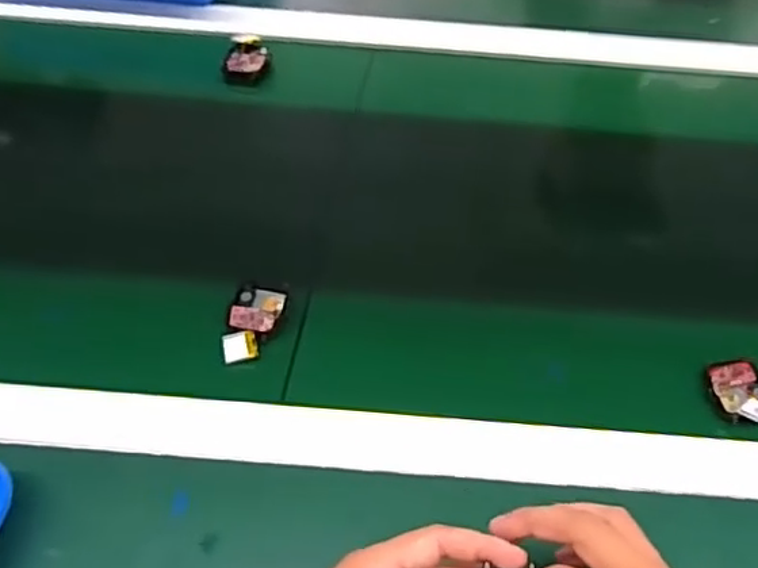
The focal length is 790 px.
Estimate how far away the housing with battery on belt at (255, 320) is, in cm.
54.1
